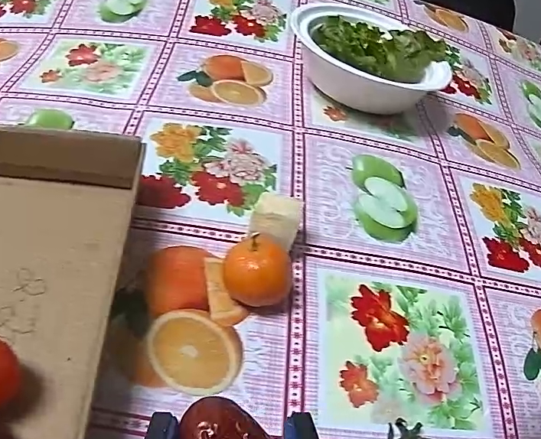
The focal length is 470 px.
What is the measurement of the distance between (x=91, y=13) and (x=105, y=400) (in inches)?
16.16

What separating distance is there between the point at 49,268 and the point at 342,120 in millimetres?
265

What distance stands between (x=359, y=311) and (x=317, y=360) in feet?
0.138

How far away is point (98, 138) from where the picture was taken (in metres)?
0.266

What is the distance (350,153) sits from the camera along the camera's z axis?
1.182ft

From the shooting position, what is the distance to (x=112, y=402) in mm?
191

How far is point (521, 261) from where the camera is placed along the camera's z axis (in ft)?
1.041

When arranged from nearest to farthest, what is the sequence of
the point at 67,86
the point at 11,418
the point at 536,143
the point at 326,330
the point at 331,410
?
the point at 11,418
the point at 331,410
the point at 326,330
the point at 67,86
the point at 536,143

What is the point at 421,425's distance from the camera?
0.678 feet

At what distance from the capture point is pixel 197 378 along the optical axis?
0.686 ft

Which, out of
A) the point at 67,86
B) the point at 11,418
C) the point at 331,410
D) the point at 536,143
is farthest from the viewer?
the point at 536,143

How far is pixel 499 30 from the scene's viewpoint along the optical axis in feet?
1.905

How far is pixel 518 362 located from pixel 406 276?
8.9 cm

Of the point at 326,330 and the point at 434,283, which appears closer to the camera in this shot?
the point at 326,330

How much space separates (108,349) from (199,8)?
387mm

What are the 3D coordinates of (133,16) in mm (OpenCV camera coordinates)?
(-136, -218, 449)

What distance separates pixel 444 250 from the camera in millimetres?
306

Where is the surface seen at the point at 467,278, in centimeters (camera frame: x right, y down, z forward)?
(13.1, 3.4, 29.3)

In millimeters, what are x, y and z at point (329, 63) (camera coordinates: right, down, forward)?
(48, -126, 361)

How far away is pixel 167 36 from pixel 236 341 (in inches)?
13.27

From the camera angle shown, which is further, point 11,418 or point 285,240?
point 285,240

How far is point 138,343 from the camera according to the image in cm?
21.6

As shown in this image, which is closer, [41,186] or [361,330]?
[361,330]
